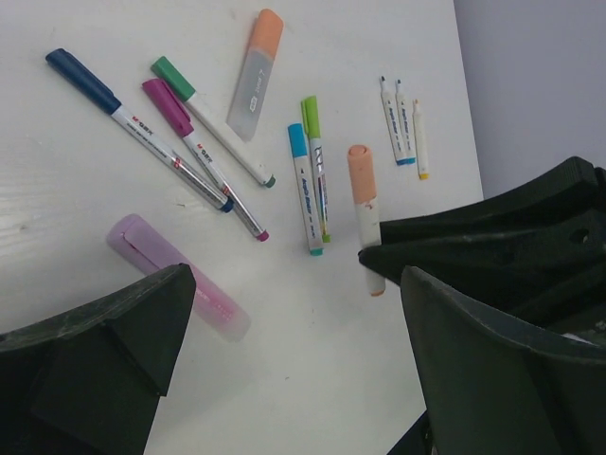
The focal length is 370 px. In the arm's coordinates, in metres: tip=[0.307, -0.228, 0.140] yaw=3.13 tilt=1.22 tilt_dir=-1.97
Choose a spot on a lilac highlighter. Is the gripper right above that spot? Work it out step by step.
Lilac highlighter: pixel (135, 241)
Where the gripper would land: (156, 277)
Gap right in the picture ~ -0.021 m
Gap up in the picture ~ 0.021 m
Picture right, in the arm's axes = (cos(yaw), sin(yaw)) = (cos(3.13), sin(3.13)) = (-1.000, 0.012)
Picture up, in the arm's axes = (-sin(yaw), cos(yaw)) = (-0.012, -1.000)
Move = gap right * picture right + gap up * picture up = -0.021 * (-1.000, 0.012) + 0.021 * (-0.012, -1.000) = (0.021, -0.021) m
Goal = tip + move = (0.307, -0.228) + (0.021, -0.021) = (0.328, -0.249) m
Distance to move = sqrt(0.021**2 + (-0.021)**2) = 0.030 m
Lined up (within 0.02 m)? 0.030 >= 0.02, so no
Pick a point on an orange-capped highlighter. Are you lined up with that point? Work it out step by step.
Orange-capped highlighter: pixel (244, 111)
Where the gripper would land: (156, 277)
Gap right in the picture ~ 0.053 m
Gap up in the picture ~ 0.131 m
Picture right, in the arm's axes = (cos(yaw), sin(yaw)) = (cos(3.13), sin(3.13)) = (-1.000, 0.012)
Picture up, in the arm's axes = (-sin(yaw), cos(yaw)) = (-0.012, -1.000)
Move = gap right * picture right + gap up * picture up = 0.053 * (-1.000, 0.012) + 0.131 * (-0.012, -1.000) = (-0.055, -0.130) m
Goal = tip + move = (0.307, -0.228) + (-0.055, -0.130) = (0.252, -0.358) m
Distance to move = sqrt((-0.055)**2 + (-0.130)**2) = 0.141 m
Lined up (within 0.02 m)? 0.141 >= 0.02, so no
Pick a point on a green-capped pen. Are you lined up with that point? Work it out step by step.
Green-capped pen: pixel (310, 103)
Where the gripper would land: (156, 277)
Gap right in the picture ~ 0.129 m
Gap up in the picture ~ 0.168 m
Picture right, in the arm's axes = (cos(yaw), sin(yaw)) = (cos(3.13), sin(3.13)) = (-1.000, 0.012)
Picture up, in the arm's axes = (-sin(yaw), cos(yaw)) = (-0.012, -1.000)
Move = gap right * picture right + gap up * picture up = 0.129 * (-1.000, 0.012) + 0.168 * (-0.012, -1.000) = (-0.131, -0.166) m
Goal = tip + move = (0.307, -0.228) + (-0.131, -0.166) = (0.176, -0.394) m
Distance to move = sqrt((-0.131)**2 + (-0.166)**2) = 0.211 m
Lined up (within 0.02 m)? 0.211 >= 0.02, so no
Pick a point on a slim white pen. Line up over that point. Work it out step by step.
Slim white pen: pixel (418, 116)
Where the gripper would land: (156, 277)
Gap right in the picture ~ 0.344 m
Gap up in the picture ~ 0.233 m
Picture right, in the arm's axes = (cos(yaw), sin(yaw)) = (cos(3.13), sin(3.13)) = (-1.000, 0.012)
Picture up, in the arm's axes = (-sin(yaw), cos(yaw)) = (-0.012, -1.000)
Move = gap right * picture right + gap up * picture up = 0.344 * (-1.000, 0.012) + 0.233 * (-0.012, -1.000) = (-0.347, -0.229) m
Goal = tip + move = (0.307, -0.228) + (-0.347, -0.229) = (-0.040, -0.457) m
Distance to move = sqrt((-0.347)**2 + (-0.229)**2) = 0.416 m
Lined up already (within 0.02 m)? 0.416 >= 0.02, so no
